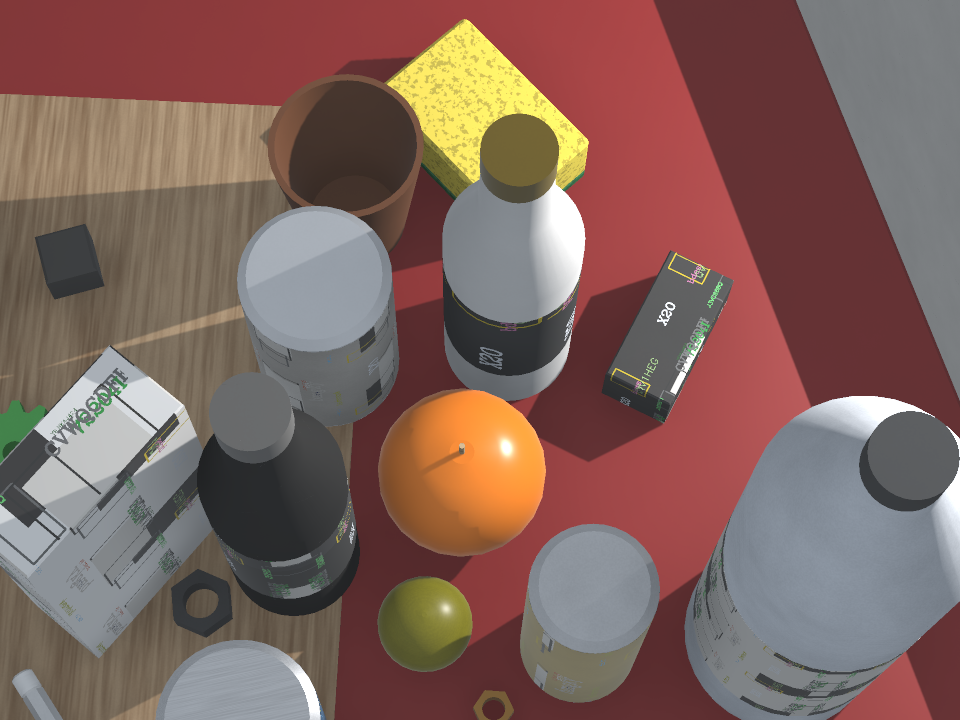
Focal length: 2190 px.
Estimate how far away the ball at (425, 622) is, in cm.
96.8
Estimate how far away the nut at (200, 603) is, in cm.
97.7
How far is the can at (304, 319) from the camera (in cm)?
93.9
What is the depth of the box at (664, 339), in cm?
102.6
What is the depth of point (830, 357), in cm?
104.9
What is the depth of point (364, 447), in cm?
103.3
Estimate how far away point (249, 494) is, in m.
0.846
